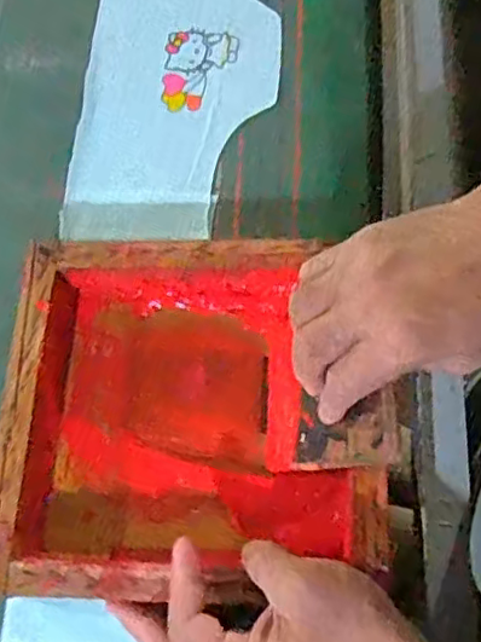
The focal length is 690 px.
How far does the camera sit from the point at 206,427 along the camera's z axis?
1.652 ft

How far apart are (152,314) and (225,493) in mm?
138

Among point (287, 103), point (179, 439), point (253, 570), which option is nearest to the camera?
point (253, 570)

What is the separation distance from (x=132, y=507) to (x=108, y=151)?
0.926 ft

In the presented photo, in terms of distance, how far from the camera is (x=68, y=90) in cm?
60.8

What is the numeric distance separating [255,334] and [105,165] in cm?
19.2

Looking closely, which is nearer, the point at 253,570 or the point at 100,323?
the point at 253,570

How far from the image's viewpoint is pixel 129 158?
56.5 centimetres

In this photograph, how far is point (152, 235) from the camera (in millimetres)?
555

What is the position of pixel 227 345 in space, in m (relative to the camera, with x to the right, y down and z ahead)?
(-0.010, 0.017, 0.512)

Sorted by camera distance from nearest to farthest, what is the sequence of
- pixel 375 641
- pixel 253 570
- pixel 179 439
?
pixel 375 641, pixel 253 570, pixel 179 439

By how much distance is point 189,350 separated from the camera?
0.514 meters

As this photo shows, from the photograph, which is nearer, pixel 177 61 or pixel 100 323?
pixel 100 323

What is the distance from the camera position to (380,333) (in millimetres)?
367

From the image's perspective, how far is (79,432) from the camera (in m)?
0.499

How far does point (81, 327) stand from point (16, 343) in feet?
0.164

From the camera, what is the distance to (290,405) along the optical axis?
48.8 centimetres

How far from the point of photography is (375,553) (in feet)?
1.410

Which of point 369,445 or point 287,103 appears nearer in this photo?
point 369,445

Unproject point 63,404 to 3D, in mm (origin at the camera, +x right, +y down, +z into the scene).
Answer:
(-127, 59, 500)

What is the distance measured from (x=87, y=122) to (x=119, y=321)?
0.592 feet

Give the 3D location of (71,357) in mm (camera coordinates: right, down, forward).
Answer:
(-124, 26, 508)

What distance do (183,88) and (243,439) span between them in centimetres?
30.0
